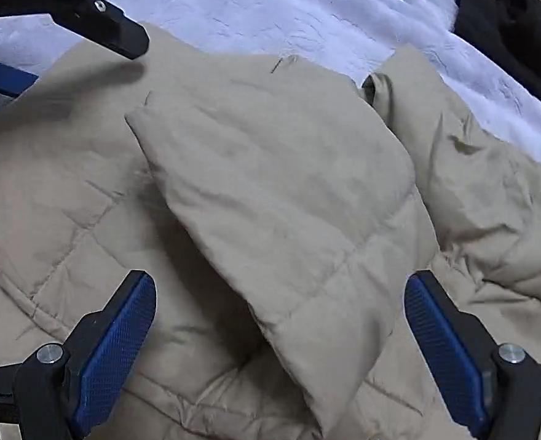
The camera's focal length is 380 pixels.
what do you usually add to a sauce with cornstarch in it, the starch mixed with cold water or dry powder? starch mixed with cold water
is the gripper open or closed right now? it's open, with its two fingers spread apart.
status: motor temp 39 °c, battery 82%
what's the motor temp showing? the motor temp is 39 °c.
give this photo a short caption robot gripper over a rumpled beige garment
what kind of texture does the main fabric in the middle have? puffy and wrinkled with stitched seams
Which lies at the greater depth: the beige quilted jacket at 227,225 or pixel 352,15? It would be pixel 352,15.
